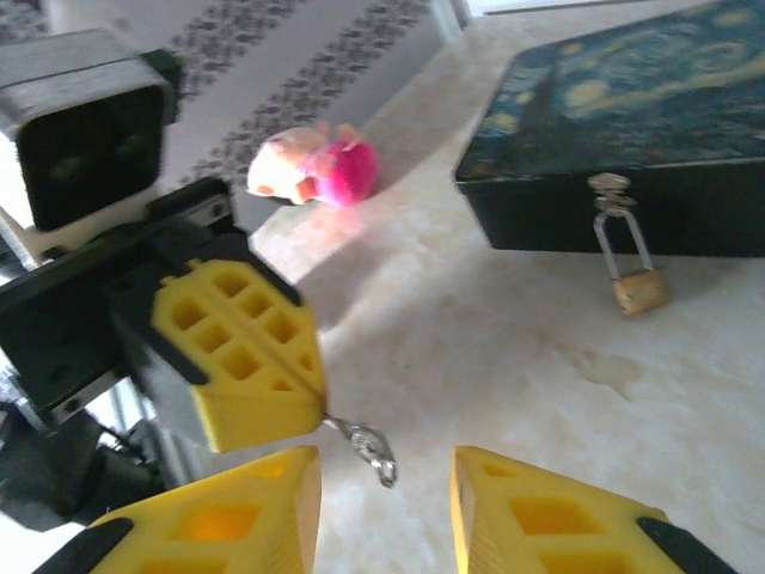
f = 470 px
From the end effector fingertips to the clasp @ (610, 189) it is 28 cm.
Compared with the jaws, the dark-blue painted box @ (646, 121) is off to the right.
From the fingertips, the distance to the key @ (365, 440) comes to 6 cm.
In the gripper's forward direction, the gap from the tips to the dark-blue painted box @ (646, 121) measures 26 cm.
In the wrist camera image, pointing straight at the dark-blue painted box @ (646, 121) requires the gripper to move up.
